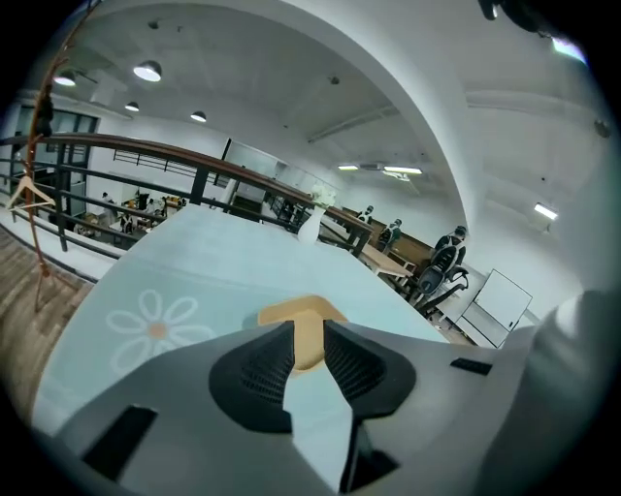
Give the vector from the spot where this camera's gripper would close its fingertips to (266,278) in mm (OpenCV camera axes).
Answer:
(-118, 17, 242)

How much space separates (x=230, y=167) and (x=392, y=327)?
98.0 cm

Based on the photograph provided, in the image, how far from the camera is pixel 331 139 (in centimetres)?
436.5

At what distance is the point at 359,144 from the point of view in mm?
3914

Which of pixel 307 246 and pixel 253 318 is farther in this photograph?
pixel 307 246

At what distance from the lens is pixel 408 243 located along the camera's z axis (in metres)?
4.054

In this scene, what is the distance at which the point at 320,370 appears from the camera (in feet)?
0.630

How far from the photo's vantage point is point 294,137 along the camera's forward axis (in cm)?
471.4

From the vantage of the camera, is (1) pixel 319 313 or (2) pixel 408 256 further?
(2) pixel 408 256

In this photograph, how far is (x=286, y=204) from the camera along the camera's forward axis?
12.383ft

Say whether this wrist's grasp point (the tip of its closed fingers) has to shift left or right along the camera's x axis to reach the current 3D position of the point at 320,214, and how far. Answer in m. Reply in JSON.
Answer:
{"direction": "right", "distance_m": 0.043}

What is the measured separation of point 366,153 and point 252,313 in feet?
18.240

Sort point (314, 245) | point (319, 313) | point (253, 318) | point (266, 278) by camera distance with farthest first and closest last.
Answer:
point (314, 245) → point (266, 278) → point (319, 313) → point (253, 318)

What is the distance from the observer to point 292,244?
658 mm

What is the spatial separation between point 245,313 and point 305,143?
6419 mm

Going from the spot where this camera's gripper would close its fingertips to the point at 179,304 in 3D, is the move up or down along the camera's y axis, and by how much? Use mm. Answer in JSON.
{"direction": "down", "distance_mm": 32}

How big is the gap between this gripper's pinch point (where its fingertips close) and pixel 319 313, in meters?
0.213

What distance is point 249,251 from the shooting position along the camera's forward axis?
0.435 meters

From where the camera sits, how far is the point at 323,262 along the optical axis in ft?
2.052

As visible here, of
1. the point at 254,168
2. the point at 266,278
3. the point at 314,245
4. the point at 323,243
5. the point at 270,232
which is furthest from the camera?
the point at 254,168

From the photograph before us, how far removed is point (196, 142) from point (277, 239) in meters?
6.349

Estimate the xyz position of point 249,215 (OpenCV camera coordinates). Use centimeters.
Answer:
(-36.1, -20.8, 82.2)

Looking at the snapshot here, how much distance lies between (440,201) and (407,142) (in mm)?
1980

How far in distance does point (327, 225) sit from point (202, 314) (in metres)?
1.782

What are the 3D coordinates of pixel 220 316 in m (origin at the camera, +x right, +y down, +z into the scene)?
(-0.144, 0.106, 0.203)

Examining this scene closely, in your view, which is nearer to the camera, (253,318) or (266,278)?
(253,318)

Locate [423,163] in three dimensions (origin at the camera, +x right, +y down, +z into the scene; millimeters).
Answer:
(2946, -2284, 2930)
